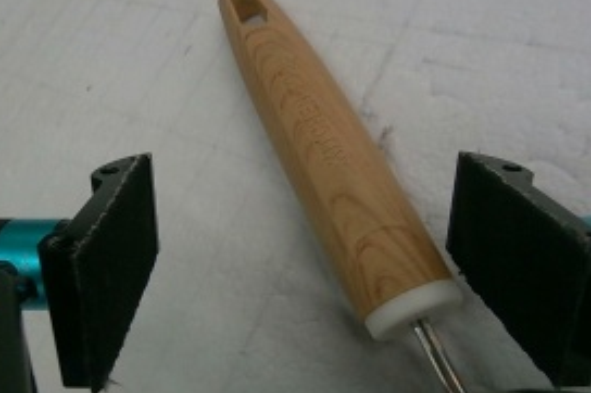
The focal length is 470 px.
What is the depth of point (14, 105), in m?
0.20
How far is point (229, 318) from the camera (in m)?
0.12
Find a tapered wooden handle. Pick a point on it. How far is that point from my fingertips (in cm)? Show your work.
Where the fingertips would meet: pixel (290, 194), depth ≈ 11.2 cm
Tapered wooden handle: pixel (327, 153), depth ≈ 11.6 cm
Forward = object depth - fingertip depth = 11.6 - 11.2 = 0.4 cm
Right of the fingertips ≈ 0.9 cm
Down from the fingertips ≈ -1.0 cm
Distance = √(forward² + right² + down²) = √(0.4² + 0.9² + (-1.0)²) = 1.4 cm
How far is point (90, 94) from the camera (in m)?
0.18
